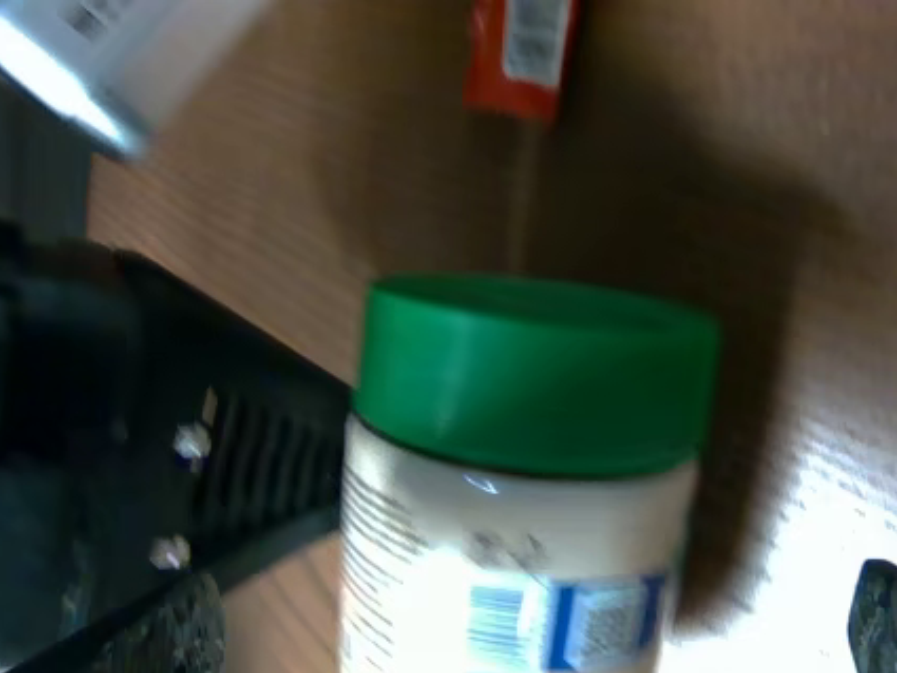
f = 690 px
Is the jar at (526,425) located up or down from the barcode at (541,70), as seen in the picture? down
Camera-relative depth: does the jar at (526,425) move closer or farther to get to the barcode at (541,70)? farther
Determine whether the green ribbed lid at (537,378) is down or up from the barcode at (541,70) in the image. down
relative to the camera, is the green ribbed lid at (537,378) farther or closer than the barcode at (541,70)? closer
